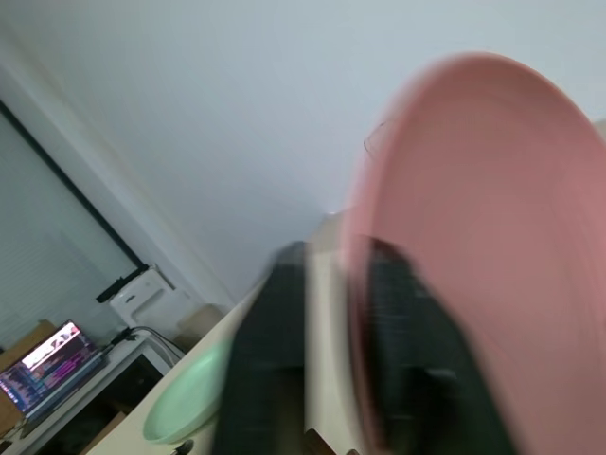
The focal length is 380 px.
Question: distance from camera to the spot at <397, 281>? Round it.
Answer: Around 8 cm.

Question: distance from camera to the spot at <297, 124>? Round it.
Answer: Around 89 cm.

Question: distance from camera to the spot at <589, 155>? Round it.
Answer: Around 18 cm.

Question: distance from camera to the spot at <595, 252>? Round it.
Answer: Around 18 cm.

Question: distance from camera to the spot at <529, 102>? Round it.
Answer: Around 17 cm.

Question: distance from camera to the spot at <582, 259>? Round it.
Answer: Around 18 cm.

